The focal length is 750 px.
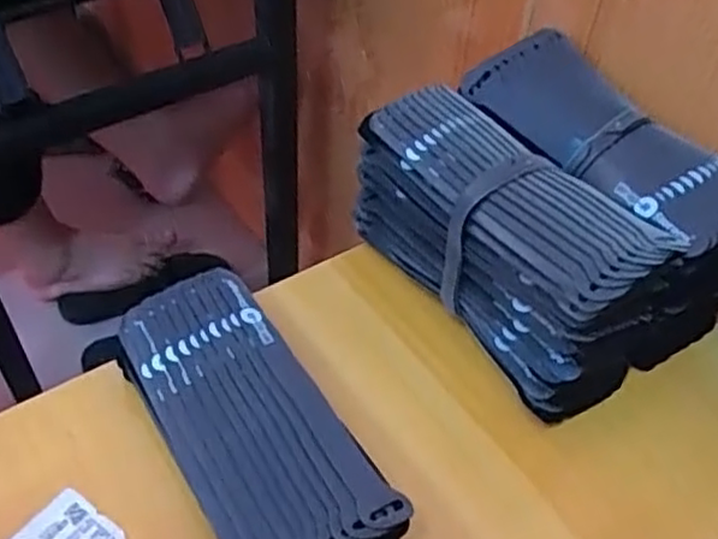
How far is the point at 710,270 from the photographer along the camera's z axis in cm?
46.3

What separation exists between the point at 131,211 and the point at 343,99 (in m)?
0.654

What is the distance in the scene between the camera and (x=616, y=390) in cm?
49.9

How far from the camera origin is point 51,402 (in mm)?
451

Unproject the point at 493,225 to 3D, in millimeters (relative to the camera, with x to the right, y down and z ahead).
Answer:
(78, -25, 440)

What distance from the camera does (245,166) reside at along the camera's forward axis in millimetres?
1269

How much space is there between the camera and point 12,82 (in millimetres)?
621

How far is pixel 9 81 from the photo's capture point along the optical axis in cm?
61.8

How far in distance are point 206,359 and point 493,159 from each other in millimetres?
209

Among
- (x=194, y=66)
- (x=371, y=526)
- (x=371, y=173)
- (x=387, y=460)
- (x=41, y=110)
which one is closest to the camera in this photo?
(x=371, y=526)

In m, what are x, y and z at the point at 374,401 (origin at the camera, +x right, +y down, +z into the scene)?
(0.010, 0.088, 0.501)

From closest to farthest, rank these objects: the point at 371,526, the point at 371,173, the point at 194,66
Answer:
the point at 371,526 < the point at 371,173 < the point at 194,66

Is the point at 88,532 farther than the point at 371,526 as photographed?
Yes

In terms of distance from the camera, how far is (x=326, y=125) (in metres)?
1.037

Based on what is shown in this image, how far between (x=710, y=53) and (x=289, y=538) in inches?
15.31

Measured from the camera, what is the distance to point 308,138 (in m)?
1.064

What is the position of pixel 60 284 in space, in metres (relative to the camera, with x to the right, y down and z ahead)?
(-0.475, 0.024, 1.189)

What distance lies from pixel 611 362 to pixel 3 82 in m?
0.522

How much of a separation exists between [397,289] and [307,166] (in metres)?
0.582

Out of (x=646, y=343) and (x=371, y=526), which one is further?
(x=646, y=343)

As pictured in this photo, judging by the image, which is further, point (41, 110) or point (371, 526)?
point (41, 110)

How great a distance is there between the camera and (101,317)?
121.5cm

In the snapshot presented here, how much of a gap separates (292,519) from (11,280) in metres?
0.958
